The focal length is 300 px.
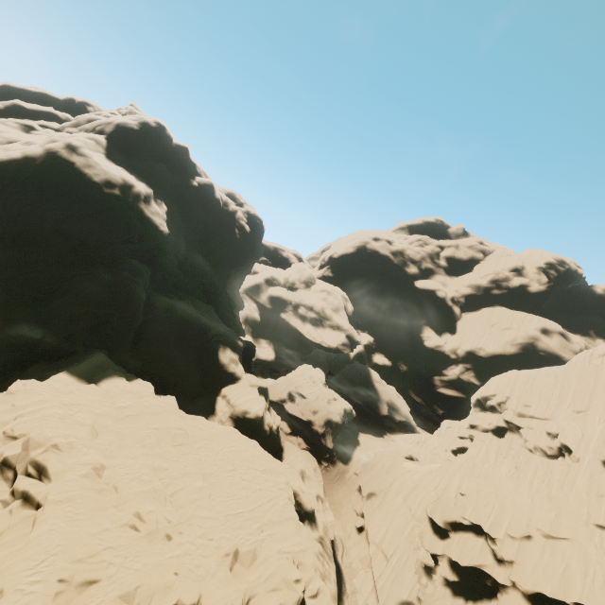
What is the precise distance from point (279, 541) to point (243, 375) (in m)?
21.9

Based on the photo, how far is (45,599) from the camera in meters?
11.0

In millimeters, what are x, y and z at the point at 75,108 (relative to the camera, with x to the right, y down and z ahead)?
(-35958, -30725, 47844)

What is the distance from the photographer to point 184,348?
3912 centimetres

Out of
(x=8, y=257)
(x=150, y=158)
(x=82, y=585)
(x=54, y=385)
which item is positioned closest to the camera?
(x=82, y=585)

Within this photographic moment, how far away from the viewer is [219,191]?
204 feet

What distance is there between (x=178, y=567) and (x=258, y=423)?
800 inches

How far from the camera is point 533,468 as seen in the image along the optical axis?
38.3 meters

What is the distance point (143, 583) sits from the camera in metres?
13.6

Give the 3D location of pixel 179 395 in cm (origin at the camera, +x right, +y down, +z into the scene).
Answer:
(-1472, 1111, 3609)

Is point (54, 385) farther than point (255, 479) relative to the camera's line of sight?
No

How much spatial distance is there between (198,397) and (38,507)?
2312cm

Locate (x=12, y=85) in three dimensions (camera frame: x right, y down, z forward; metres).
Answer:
(-46.48, -34.81, 48.53)

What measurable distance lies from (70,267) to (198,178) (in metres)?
27.8

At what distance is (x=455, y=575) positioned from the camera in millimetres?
30469

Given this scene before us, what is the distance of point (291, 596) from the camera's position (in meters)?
18.4

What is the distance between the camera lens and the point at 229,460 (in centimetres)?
2578

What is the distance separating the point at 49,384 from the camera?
68.6 ft

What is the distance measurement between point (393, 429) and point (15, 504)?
69140 mm

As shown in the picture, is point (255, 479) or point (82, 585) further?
point (255, 479)

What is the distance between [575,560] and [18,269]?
184 feet

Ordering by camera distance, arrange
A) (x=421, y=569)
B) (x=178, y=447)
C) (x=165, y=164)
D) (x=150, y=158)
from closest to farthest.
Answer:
1. (x=178, y=447)
2. (x=421, y=569)
3. (x=150, y=158)
4. (x=165, y=164)

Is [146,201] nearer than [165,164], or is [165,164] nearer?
[146,201]
